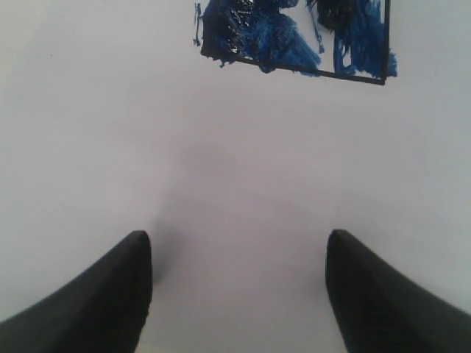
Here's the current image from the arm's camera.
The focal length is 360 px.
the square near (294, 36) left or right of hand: right
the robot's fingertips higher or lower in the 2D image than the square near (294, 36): lower
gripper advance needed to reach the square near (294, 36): 7.2 cm
